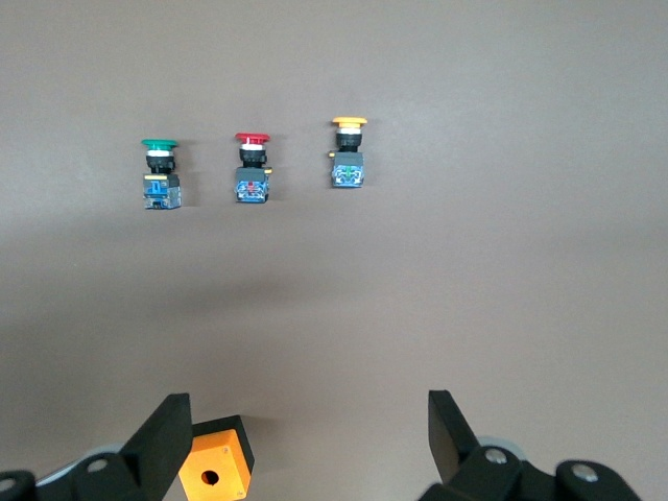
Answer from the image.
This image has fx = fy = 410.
**Length of the straight line joining the spot at pixel column 392, row 380 and the spot at pixel column 183, row 61?
Options: 38.5 in | 8.9 in | 18.5 in**
18.5 in

**How long would a straight line from the spot at pixel column 375, row 356 to the spot at pixel column 459, row 439 be?
Options: 3.5 in | 16.8 in | 7.7 in | 36.9 in**
16.8 in

**Compared with the spot at pixel column 225, row 356, is the spot at pixel column 183, row 61 closer to the camera?
Options: No | Yes**
Yes

**Compute the depth of the spot at pixel column 392, row 373 in camera coordinates.
Options: 30.5 in | 21.2 in | 14.8 in**
21.2 in

**Do you think the spot at pixel column 459, row 439 or the spot at pixel column 23, row 133 is closer to the camera?
Options: the spot at pixel column 459, row 439 | the spot at pixel column 23, row 133**
the spot at pixel column 459, row 439

**If you measured straight from the spot at pixel column 23, row 133 to the spot at pixel column 225, row 356 with a ruler, what would you get?
Options: 27.9 in | 7.1 in | 14.1 in**
14.1 in

